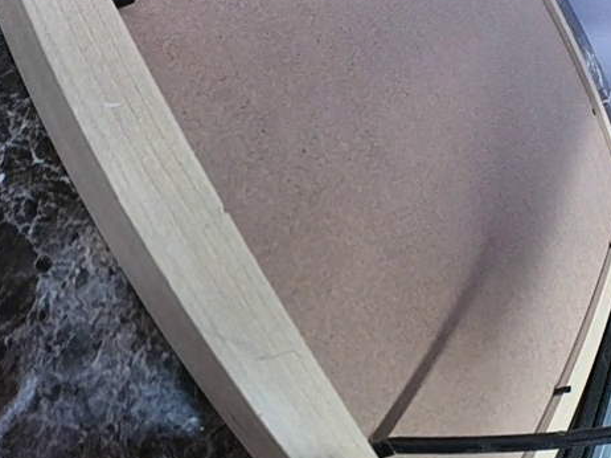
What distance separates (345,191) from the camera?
0.12m

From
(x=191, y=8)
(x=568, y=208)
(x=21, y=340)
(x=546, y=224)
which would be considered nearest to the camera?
(x=21, y=340)

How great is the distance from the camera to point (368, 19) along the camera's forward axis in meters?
0.14

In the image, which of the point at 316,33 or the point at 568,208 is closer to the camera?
the point at 316,33

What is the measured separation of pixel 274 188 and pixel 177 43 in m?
0.04

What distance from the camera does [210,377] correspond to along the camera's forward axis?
0.296ft

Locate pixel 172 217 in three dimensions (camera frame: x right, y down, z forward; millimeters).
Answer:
(-25, -2, 82)

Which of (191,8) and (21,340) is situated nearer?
(21,340)

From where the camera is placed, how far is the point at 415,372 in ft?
0.40

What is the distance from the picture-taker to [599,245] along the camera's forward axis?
0.24 m

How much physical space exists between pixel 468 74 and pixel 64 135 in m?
0.15

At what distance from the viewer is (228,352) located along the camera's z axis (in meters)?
0.08

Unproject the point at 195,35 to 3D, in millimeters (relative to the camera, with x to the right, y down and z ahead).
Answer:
(-27, -47, 100)

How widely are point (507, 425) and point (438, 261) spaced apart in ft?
0.23

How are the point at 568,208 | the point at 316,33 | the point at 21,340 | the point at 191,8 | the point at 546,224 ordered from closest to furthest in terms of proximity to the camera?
the point at 21,340, the point at 191,8, the point at 316,33, the point at 546,224, the point at 568,208

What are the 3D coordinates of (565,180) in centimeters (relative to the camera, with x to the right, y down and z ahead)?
(14.0, -2.8, 21.7)

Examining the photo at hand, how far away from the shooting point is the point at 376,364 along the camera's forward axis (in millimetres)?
114

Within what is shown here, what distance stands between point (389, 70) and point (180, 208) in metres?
0.09

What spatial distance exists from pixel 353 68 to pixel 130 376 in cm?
10.5

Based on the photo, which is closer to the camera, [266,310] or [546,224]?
[266,310]

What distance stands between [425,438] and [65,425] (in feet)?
0.28

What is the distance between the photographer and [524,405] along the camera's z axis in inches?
6.04

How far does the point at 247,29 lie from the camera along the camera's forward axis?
0.11 m
